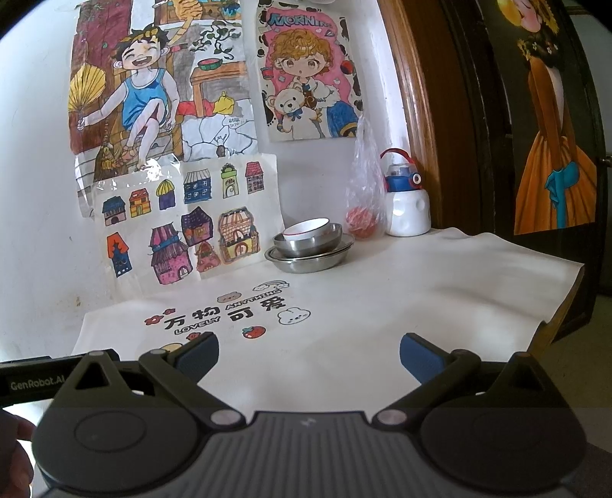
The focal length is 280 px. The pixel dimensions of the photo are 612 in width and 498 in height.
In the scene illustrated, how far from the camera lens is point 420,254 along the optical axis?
0.477m

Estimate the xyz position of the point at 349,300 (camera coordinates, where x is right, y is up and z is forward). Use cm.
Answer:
(5.2, -4.5, 36.4)

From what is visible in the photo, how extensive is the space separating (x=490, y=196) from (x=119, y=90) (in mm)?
962

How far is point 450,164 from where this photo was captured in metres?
0.614

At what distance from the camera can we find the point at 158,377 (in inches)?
2.66

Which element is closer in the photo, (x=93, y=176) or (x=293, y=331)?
(x=293, y=331)

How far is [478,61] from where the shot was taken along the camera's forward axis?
0.567 metres

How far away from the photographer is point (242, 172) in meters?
0.535

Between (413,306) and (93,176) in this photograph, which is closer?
(413,306)

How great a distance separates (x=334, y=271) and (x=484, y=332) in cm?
27.7

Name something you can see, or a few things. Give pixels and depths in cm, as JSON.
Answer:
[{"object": "bottle", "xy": [406, 203], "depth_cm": 56.7}, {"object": "desk", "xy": [421, 276], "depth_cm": 39.3}, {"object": "plastic bag", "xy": [365, 192], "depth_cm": 55.6}, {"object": "steel bowl", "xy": [318, 241], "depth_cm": 47.6}]

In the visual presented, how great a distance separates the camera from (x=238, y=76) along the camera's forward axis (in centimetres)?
47.6

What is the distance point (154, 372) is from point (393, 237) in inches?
23.51

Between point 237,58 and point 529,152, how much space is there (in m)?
0.890

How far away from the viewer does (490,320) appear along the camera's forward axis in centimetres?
25.0

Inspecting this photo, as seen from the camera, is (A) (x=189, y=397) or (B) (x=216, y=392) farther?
(B) (x=216, y=392)

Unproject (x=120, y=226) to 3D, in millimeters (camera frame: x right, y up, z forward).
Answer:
(-352, 72, 440)

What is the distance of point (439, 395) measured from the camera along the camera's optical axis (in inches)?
2.41
